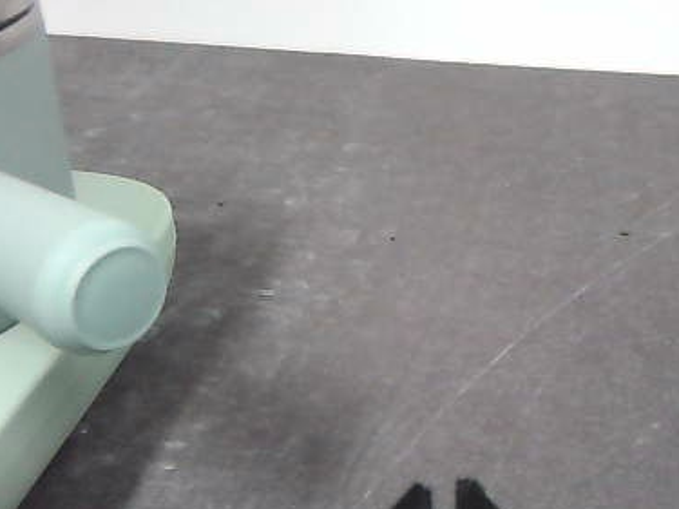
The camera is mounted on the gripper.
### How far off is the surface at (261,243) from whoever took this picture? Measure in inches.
Looks like 16.8 in.

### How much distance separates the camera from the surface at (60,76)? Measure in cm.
Its depth is about 65.1 cm.

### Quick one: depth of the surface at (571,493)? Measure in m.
Close to 0.269 m.

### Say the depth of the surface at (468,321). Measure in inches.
The camera is 14.2 in from the surface at (468,321).

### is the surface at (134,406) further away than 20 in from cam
no

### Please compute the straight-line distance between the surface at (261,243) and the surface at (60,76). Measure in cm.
About 30.4 cm apart.

